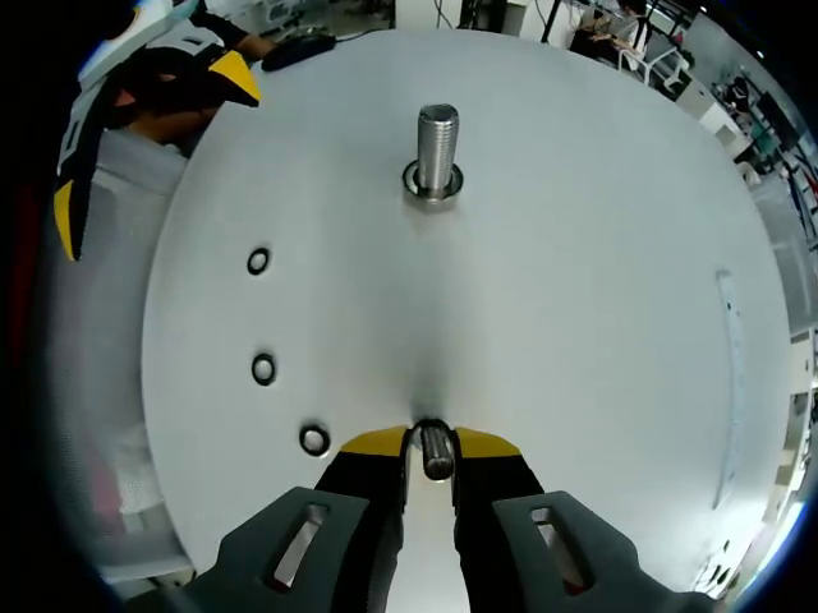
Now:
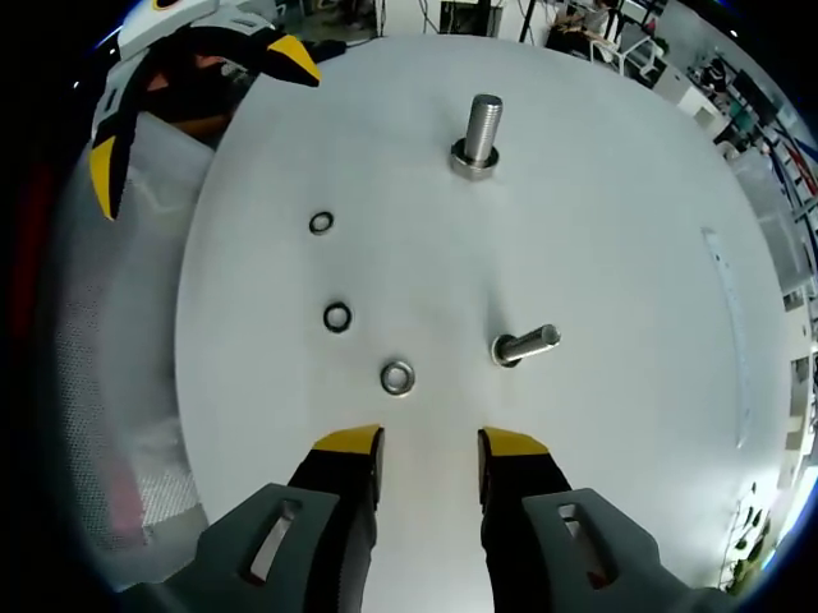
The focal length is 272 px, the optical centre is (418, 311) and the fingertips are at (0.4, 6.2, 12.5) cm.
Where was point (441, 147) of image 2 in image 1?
[396, 171]
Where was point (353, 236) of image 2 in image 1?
[289, 276]
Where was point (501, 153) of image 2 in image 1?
[464, 177]
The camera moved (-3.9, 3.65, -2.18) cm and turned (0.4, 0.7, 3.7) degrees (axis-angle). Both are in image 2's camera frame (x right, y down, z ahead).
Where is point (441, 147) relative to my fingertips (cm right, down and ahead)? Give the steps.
Match in image 1: (396, 171)
Lens distortion: too large to triangulate
Depth ≈ 19.1 cm
Right of the camera ≈ 1.9 cm
Down from the camera ≈ -13.3 cm
From the fingertips = (right, down, depth) - fingertips = (1.9, -13.3, 19.1) - (0.4, 6.2, 12.5) = (1.5, -19.5, 6.6) cm
Between the fingers? no
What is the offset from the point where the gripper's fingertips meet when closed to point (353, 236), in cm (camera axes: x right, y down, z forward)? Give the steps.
Match in image 1: (289, 276)
Lens distortion: too large to triangulate
Depth ≈ 16.8 cm
Right of the camera ≈ -4.2 cm
Down from the camera ≈ -4.8 cm
From the fingertips = (right, down, depth) - fingertips = (-4.2, -4.8, 16.8) - (0.4, 6.2, 12.5) = (-4.6, -11.0, 4.3) cm
Between the fingers? no
